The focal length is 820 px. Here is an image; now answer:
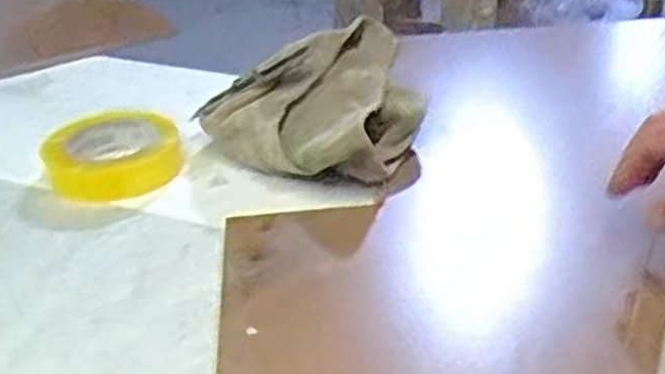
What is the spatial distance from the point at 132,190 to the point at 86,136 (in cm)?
7.8

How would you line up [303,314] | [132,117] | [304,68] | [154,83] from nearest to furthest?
[303,314] → [304,68] → [132,117] → [154,83]

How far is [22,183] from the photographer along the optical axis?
30.16 inches

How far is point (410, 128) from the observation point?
2.392ft

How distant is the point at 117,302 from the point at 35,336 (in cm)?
5.9

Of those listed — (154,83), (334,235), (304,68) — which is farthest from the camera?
(154,83)

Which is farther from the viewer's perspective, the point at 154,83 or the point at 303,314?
the point at 154,83

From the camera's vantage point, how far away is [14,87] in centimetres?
95.5

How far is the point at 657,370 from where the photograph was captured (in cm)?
49.3

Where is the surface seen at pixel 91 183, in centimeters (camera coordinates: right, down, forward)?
(-20.9, -0.2, 73.0)

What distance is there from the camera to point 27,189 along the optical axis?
75.2 cm

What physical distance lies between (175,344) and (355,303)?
0.125 metres

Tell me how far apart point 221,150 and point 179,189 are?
0.063m

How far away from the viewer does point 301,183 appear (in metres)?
0.739

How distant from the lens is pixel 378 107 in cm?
70.8

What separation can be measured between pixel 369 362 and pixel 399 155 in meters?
0.253

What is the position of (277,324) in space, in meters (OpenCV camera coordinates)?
(-0.037, 0.093, 0.557)

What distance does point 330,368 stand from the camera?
1.709ft

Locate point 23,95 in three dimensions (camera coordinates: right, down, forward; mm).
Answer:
(-349, -103, 955)

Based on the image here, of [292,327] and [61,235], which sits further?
[61,235]

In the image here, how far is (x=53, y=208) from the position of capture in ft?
2.366

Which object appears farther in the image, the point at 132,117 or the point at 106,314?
the point at 132,117

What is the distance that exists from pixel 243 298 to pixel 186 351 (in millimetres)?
52
